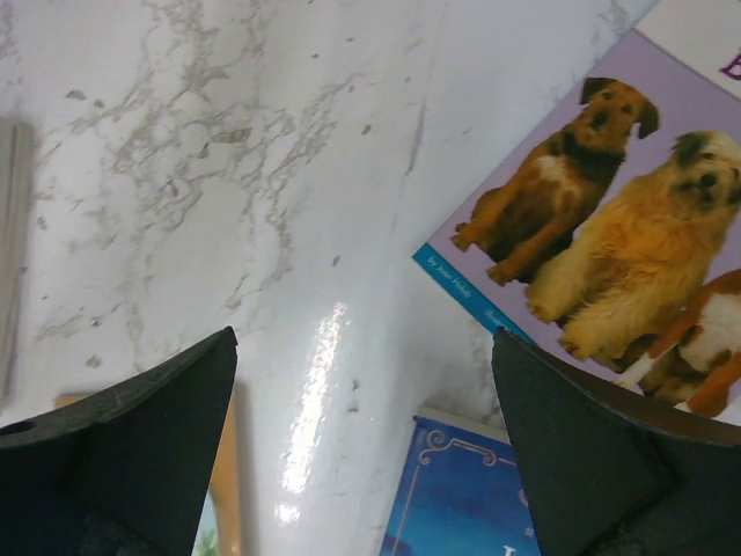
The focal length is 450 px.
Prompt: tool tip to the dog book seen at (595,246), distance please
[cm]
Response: The fingertips are 14.2 cm from the dog book seen at (595,246).

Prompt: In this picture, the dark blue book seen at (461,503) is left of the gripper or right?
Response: Right, I think.

